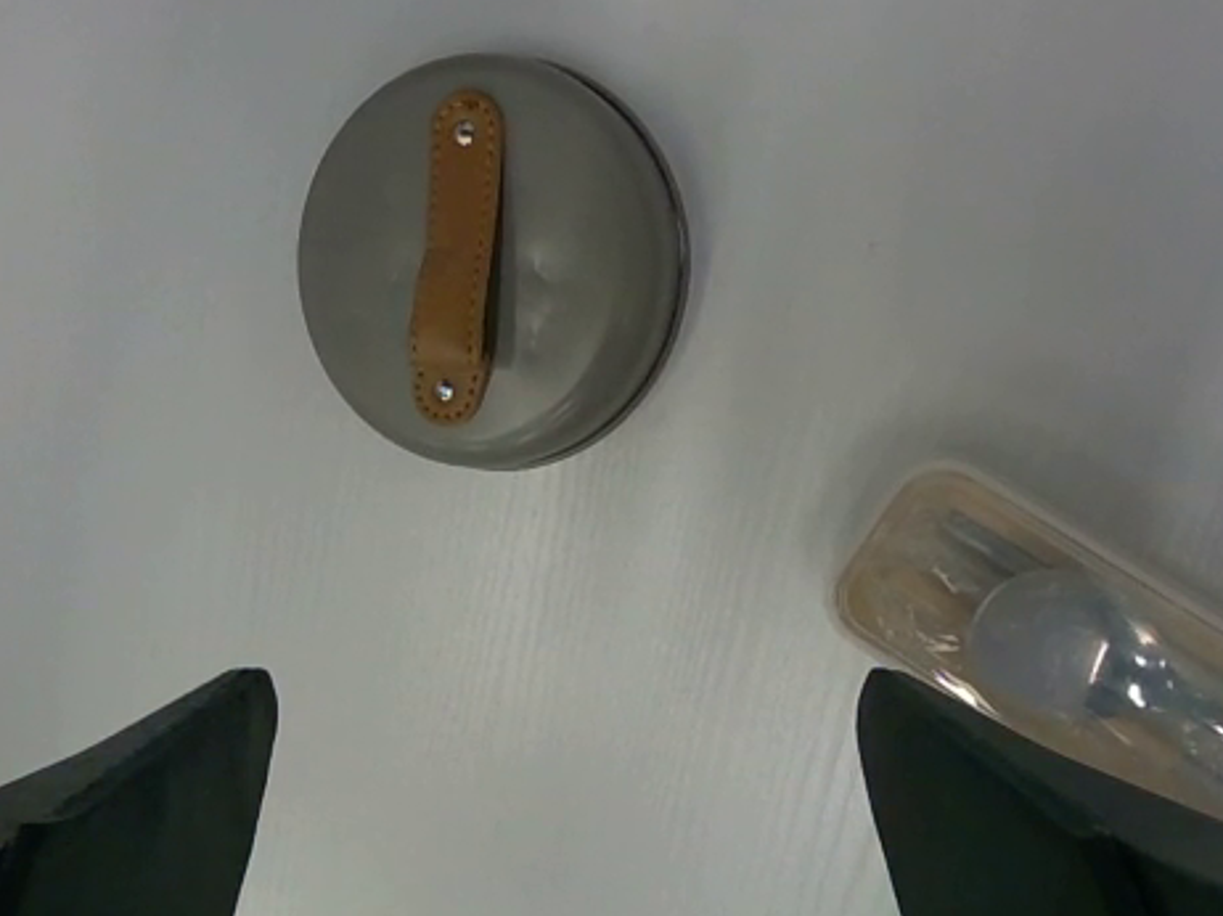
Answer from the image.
I need the width of the grey lid. Give it in millimeters. Just the number.
106
What's the camera depth reading for the tan handle @ [467, 133]? Give it in millimeters. Just the number.
258
How long is the tan handle @ [467, 133] physically? Give it in millimeters. Just the number.
83
